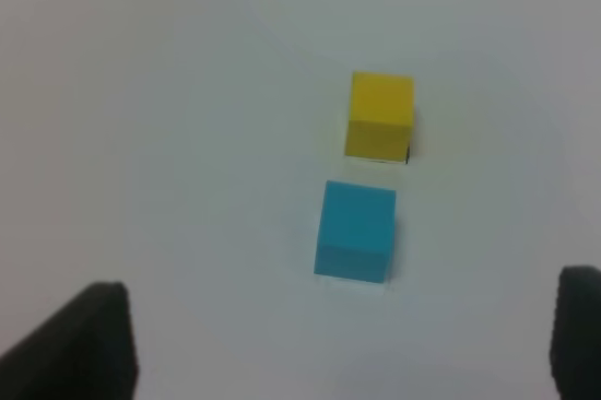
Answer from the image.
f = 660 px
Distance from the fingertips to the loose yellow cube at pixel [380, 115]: 29.9 cm.
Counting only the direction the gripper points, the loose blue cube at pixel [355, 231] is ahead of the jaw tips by 21.6 cm.
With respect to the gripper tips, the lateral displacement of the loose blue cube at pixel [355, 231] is 2.6 cm to the right.
